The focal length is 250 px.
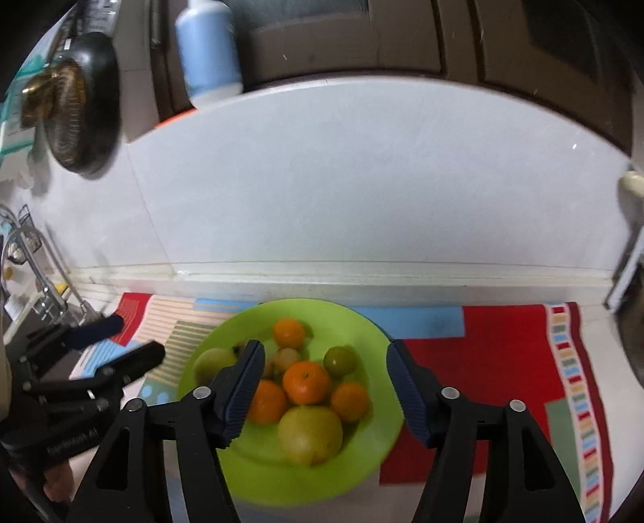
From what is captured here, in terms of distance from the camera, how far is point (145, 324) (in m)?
0.301

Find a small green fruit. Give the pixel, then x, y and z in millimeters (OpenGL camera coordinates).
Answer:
(340, 360), at (14, -75, -213)

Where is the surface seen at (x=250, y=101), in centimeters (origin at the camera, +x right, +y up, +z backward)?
(-6.6, 15.4, -17.2)

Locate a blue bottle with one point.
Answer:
(209,52)

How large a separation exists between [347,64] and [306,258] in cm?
22.4

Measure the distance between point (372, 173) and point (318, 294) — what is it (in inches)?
5.75

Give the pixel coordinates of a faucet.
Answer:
(40, 276)

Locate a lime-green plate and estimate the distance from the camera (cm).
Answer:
(250, 478), 14.1 cm

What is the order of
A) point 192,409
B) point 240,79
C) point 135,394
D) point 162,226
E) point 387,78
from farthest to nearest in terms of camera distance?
point 162,226 → point 135,394 → point 240,79 → point 387,78 → point 192,409

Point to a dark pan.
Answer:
(81,112)

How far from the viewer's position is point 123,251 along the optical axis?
0.317 metres

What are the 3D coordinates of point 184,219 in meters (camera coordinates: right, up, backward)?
(-0.171, 0.069, -0.262)

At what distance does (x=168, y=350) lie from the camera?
0.264 meters

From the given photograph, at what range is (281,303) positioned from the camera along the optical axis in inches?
11.19

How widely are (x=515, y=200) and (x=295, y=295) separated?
269 mm

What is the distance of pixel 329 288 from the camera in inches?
10.86

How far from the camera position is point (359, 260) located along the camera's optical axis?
267 mm

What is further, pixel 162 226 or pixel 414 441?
pixel 162 226

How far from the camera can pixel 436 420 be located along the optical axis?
6.6 centimetres

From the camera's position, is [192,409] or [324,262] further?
[324,262]

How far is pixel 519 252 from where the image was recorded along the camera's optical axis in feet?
0.729

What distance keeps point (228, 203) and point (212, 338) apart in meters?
0.150

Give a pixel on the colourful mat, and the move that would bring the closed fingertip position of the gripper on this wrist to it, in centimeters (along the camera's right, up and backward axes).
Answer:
[502, 362], offset (18.5, -5.3, -7.1)
